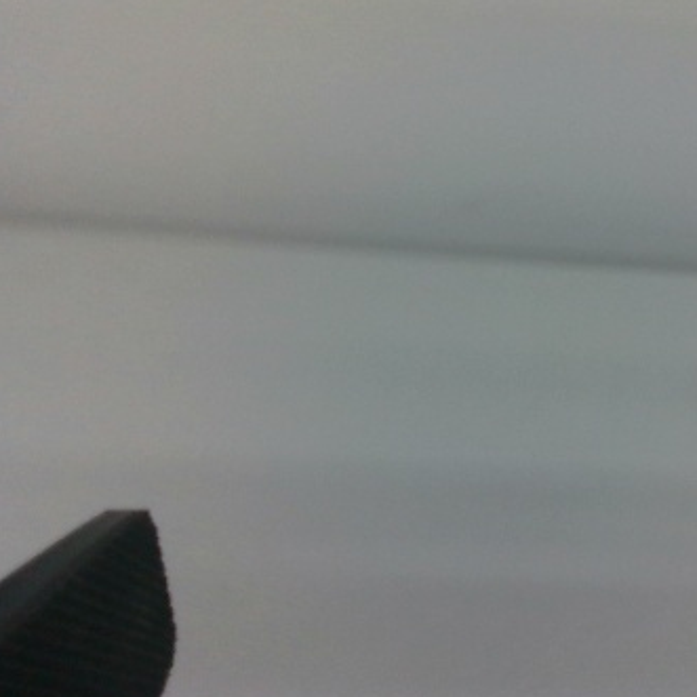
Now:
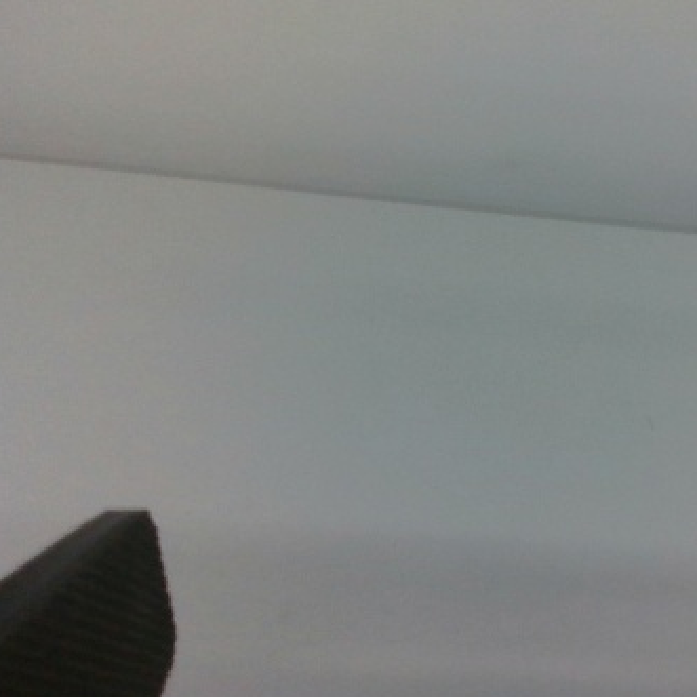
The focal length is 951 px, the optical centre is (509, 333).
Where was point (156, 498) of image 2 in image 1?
hidden
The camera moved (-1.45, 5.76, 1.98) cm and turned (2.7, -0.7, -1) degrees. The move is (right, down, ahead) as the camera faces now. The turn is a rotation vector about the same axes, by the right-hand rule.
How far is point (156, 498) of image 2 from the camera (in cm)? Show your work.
Same point in image 1: hidden, so can't triangulate
Depth ≈ 33.7 cm
